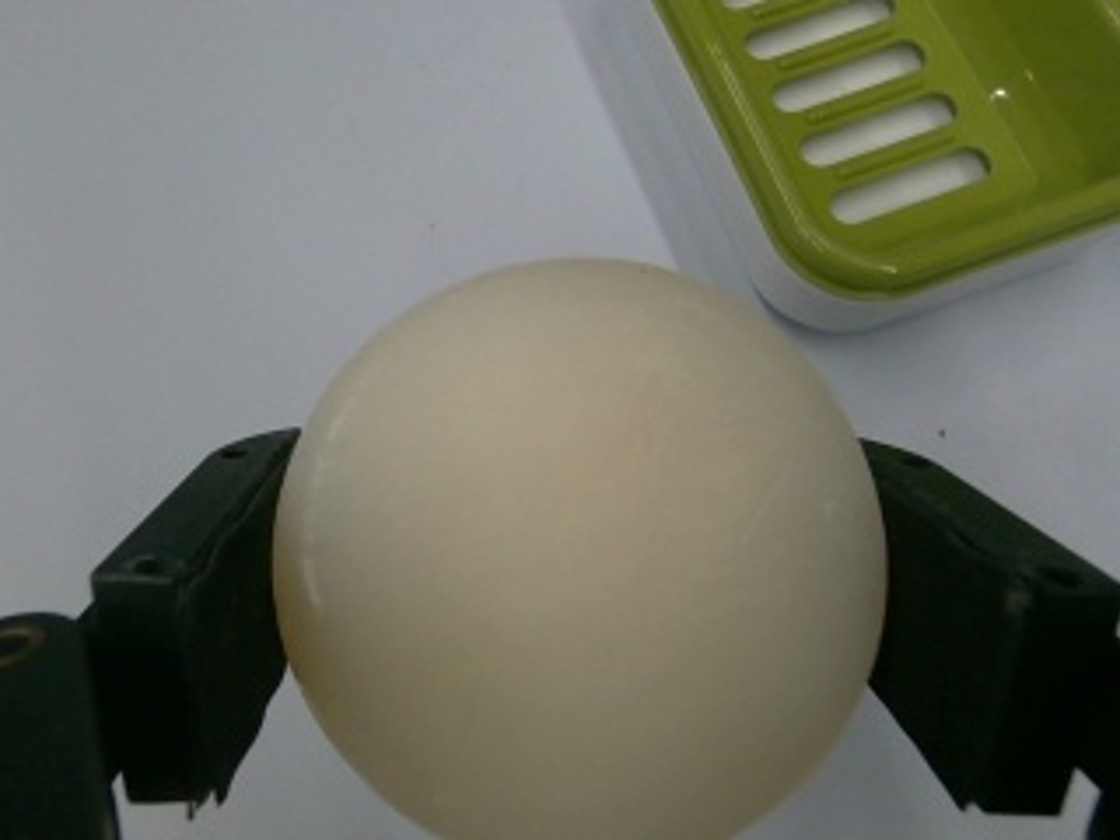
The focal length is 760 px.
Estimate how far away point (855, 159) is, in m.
0.191
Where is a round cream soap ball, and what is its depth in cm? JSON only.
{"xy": [582, 526], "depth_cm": 7.4}
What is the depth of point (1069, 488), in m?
0.176
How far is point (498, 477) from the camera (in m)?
0.076
